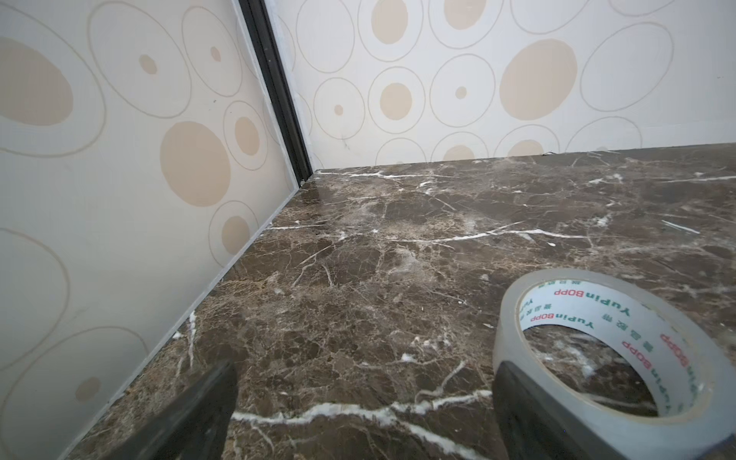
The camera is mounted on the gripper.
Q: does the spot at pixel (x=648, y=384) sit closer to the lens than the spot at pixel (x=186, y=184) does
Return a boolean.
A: True
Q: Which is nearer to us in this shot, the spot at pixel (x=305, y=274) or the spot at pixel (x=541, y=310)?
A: The spot at pixel (x=541, y=310).
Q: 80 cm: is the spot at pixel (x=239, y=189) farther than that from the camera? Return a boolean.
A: False
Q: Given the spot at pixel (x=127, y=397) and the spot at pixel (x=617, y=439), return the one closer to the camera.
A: The spot at pixel (x=617, y=439).
